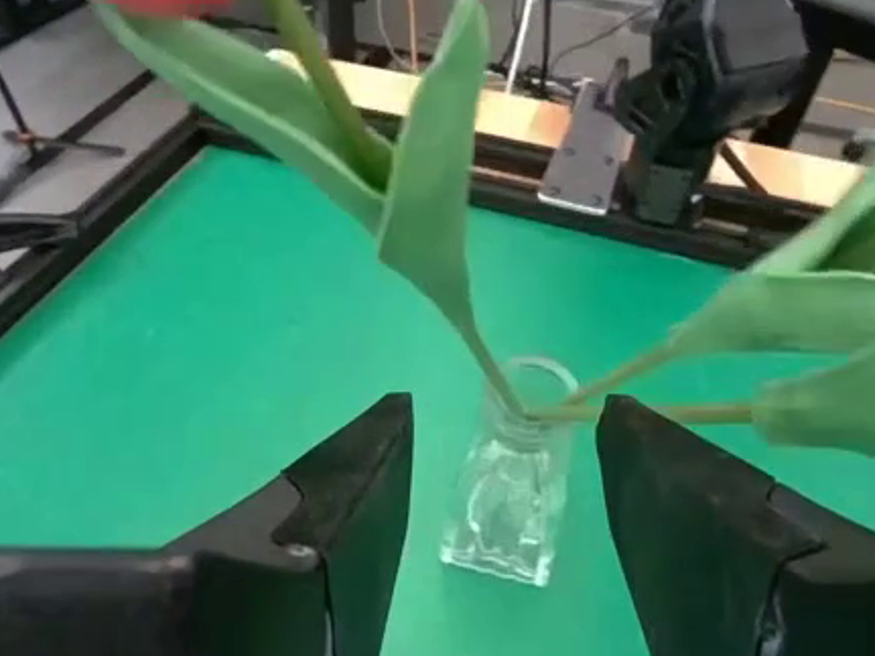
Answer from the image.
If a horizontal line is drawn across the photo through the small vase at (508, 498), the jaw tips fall above it.
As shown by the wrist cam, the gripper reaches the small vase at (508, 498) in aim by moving down.
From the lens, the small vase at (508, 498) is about 10.9 in away.
